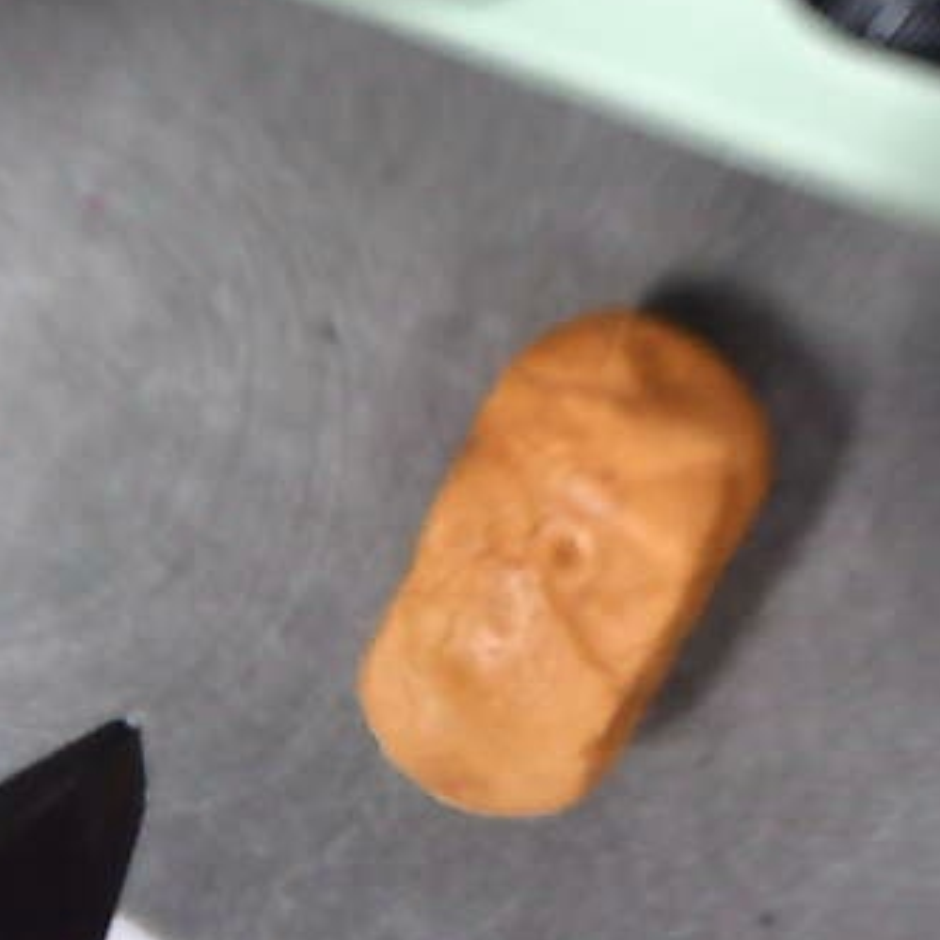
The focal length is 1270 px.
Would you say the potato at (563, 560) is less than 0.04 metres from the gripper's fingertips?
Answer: no
